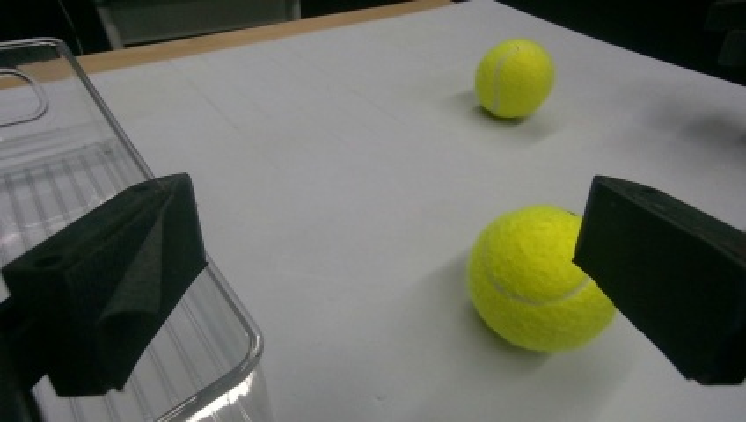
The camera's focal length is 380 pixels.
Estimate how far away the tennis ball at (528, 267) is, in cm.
15.6
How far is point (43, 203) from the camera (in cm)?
22.9
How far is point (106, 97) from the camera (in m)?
0.324
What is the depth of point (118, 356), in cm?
6.1
